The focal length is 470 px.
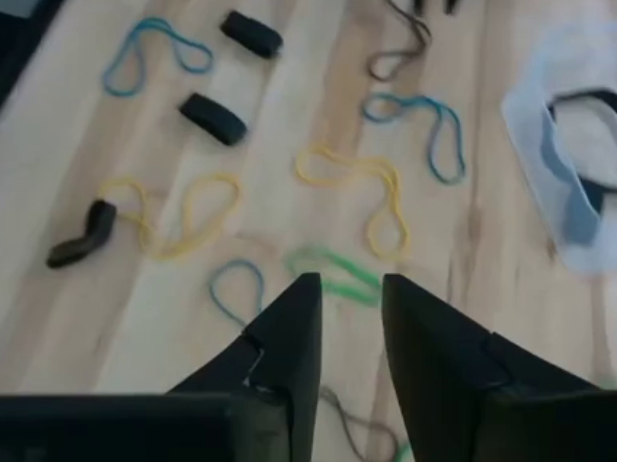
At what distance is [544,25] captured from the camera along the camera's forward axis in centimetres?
47.5

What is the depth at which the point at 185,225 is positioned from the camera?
0.348 m

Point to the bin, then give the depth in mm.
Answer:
[597, 163], 419 mm

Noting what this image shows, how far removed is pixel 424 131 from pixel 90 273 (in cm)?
28.6

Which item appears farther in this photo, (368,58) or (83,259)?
(368,58)

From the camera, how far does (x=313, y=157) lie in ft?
1.257

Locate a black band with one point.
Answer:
(611, 132)

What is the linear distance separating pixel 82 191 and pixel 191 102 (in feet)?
0.344

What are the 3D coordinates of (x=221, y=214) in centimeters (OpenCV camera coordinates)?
(-6.4, -1.3, 35.5)

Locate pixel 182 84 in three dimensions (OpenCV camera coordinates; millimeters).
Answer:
(-104, -121, 389)

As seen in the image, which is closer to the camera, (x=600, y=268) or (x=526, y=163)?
(x=600, y=268)

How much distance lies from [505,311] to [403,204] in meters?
0.113

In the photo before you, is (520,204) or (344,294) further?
(520,204)

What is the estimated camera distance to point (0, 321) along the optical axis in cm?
30.8

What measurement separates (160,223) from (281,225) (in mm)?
88

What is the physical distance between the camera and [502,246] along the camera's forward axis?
1.242 feet

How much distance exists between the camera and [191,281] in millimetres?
334

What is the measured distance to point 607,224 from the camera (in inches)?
15.73

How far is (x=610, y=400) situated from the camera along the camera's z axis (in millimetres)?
41
